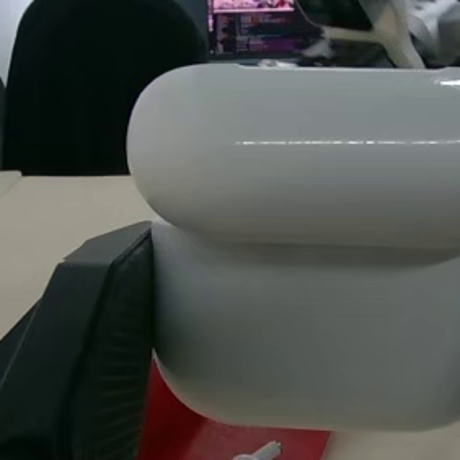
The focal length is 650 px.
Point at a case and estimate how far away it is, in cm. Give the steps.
Pixel: (333, 252)
Endpoints: (332, 428), (342, 69)
Span in pixels = sqrt((342 - 332)**2 + (428 - 69)**2) = 359 px
Real span ~ 5.0 cm
Distance from the camera = focal length * real span / span in pixels = 650 * 5.0 / 359 = 9.1 cm
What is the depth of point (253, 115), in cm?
8.1
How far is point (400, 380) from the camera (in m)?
0.088
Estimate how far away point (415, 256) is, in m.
0.085
